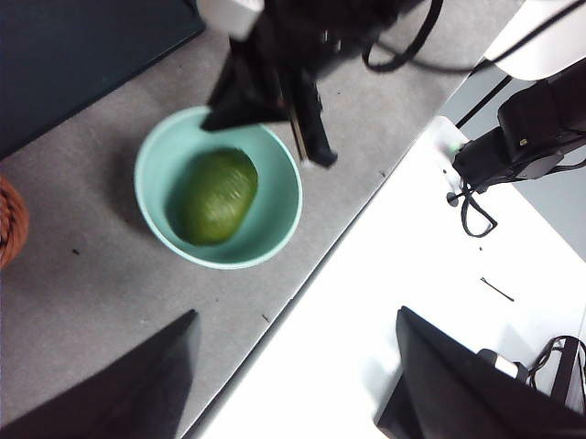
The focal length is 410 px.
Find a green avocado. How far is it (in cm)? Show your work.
Location: (222, 182)
Edges: (216, 243), (224, 149)
Span in pixels = √((224 - 216)² + (243 - 149)²) = 94 px
Real span ≈ 7.7 cm
Distance from the camera = focal length × real span / span in pixels = 410 × 7.7 / 94 = 33.6 cm
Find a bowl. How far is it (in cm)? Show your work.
Location: (176, 142)
Edges: (136, 164), (300, 217)
Span in pixels = √((300 - 136)² + (217 - 164)²) = 172 px
Real span ≈ 13.2 cm
Distance from the camera = focal length × real span / span in pixels = 410 × 13.2 / 172 = 31.5 cm
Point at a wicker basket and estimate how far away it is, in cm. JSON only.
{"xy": [13, 209], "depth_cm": 25.0}
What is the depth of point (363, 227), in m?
0.440
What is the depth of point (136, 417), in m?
0.084
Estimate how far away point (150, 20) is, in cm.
39.9
